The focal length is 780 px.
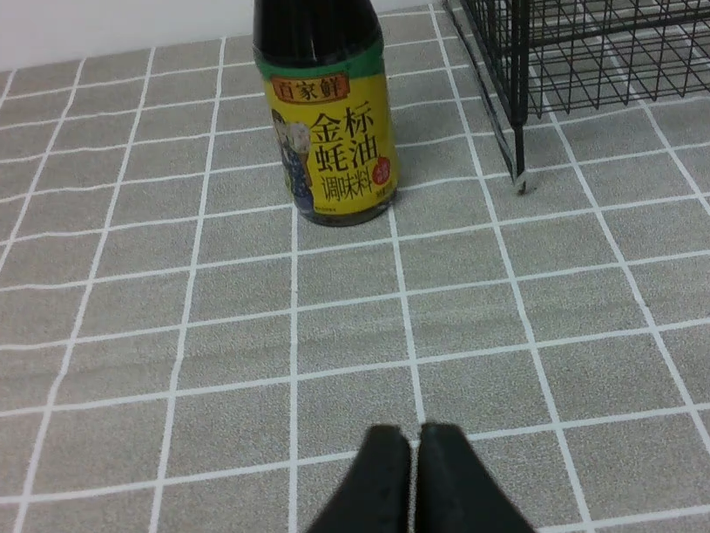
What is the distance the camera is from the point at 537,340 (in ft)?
1.002

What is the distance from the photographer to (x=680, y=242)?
336 millimetres

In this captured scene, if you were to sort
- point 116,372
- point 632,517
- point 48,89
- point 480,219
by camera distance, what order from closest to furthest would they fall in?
1. point 632,517
2. point 116,372
3. point 480,219
4. point 48,89

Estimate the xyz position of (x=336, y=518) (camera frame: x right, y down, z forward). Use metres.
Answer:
(-0.002, 0.028, 0.086)

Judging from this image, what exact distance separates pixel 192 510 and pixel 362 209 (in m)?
0.161

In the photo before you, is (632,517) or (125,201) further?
(125,201)

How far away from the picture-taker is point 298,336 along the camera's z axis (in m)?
0.325

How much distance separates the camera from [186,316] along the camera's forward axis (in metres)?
0.344

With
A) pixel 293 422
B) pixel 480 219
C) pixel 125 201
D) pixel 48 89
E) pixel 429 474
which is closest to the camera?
pixel 429 474

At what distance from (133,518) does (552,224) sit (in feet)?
0.701

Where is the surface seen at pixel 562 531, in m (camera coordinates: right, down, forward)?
(0.066, 0.084, 0.245)

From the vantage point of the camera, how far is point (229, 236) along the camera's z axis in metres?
0.382

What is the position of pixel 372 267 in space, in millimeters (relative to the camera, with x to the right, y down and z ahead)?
(8, 0, 351)

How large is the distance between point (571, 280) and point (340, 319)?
9.9 centimetres

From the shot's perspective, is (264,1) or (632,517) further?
(264,1)

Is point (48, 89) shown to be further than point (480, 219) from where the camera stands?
Yes

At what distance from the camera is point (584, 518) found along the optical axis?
247 mm

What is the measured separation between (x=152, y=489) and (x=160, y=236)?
146mm

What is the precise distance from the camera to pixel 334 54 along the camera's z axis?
0.319 meters

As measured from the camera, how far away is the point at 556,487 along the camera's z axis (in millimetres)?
257

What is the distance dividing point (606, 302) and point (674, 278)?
0.032 m

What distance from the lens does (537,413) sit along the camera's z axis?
11.02 inches
